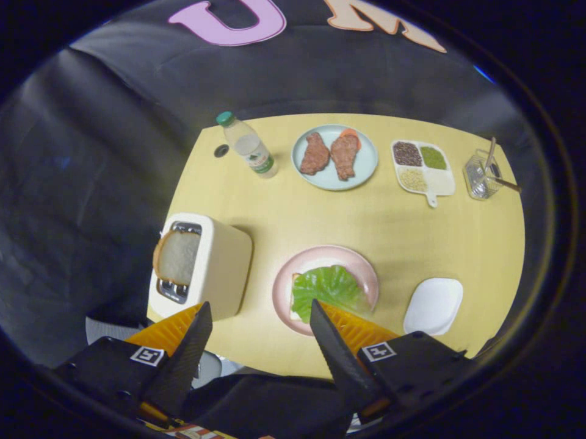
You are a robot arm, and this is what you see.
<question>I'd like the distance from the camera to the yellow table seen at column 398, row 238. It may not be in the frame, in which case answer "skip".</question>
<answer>0.382m from the camera.</answer>
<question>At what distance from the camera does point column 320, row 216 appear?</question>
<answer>0.437m, roughly.</answer>
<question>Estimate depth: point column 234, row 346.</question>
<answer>Somewhere near 0.369m.</answer>
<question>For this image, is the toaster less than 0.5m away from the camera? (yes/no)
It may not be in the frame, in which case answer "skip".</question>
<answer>yes</answer>
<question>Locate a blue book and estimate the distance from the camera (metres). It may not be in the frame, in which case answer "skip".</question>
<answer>skip</answer>
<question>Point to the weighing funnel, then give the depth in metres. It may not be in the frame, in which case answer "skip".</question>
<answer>skip</answer>
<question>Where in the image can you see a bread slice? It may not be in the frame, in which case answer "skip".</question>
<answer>column 177, row 256</answer>
